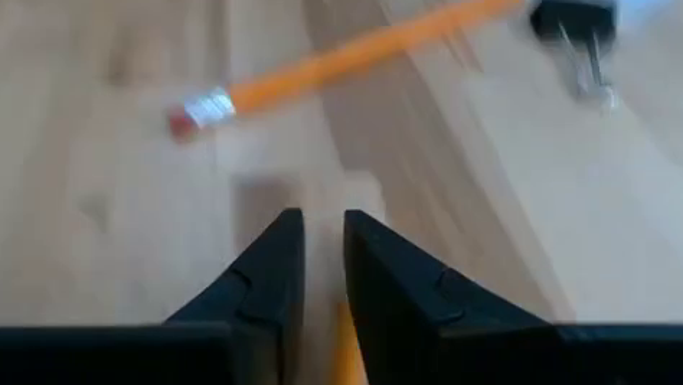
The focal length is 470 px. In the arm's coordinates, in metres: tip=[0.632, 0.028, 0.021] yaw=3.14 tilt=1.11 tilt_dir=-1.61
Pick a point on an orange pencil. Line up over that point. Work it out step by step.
Orange pencil: pixel (363, 54)
Where the gripper would land: (319, 270)
Offset right in the image ~ 0.022 m
Offset up in the image ~ 0.092 m
Image right, in the arm's axes = (cos(yaw), sin(yaw)) = (cos(3.14), sin(3.14)) = (-1.000, 0.002)
Image up, in the arm's axes = (-sin(yaw), cos(yaw)) = (-0.002, -1.000)
Move = offset right * image right + offset up * image up = 0.022 * (-1.000, 0.002) + 0.092 * (-0.002, -1.000) = (-0.022, -0.092) m
Target = tip + move = (0.632, 0.028) + (-0.022, -0.092) = (0.610, -0.064) m
Distance to move = sqrt((-0.022)**2 + (-0.092)**2) = 0.095 m
Lined up to begin with (within 0.02 m)? 0.095 >= 0.02, so no
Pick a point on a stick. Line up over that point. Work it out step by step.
Stick: pixel (343, 364)
Where the gripper would land: (319, 270)
Offset right in the image ~ 0.005 m
Offset up in the image ~ -0.024 m
Image right, in the arm's axes = (cos(yaw), sin(yaw)) = (cos(3.14), sin(3.14)) = (-1.000, 0.002)
Image up, in the arm's axes = (-sin(yaw), cos(yaw)) = (-0.002, -1.000)
Move = offset right * image right + offset up * image up = 0.005 * (-1.000, 0.002) + (-0.024) * (-0.002, -1.000) = (-0.005, 0.024) m
Target = tip + move = (0.632, 0.028) + (-0.005, 0.024) = (0.627, 0.052) m
Distance to move = sqrt((-0.005)**2 + 0.024**2) = 0.025 m
Lined up to begin with (within 0.02 m)? 0.025 >= 0.02, so no
